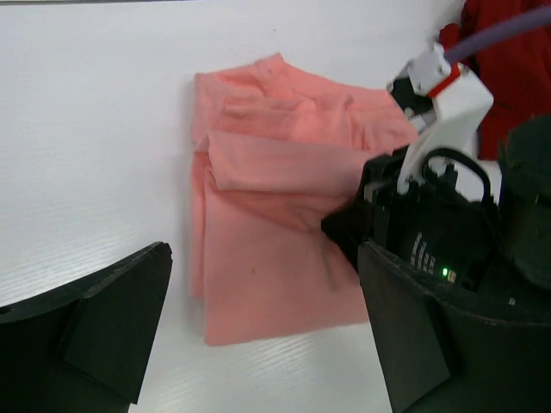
the dark red shirt @ 508,78 L/R = right
fingertips → the pink shirt @ 258,258 (mm) = 153
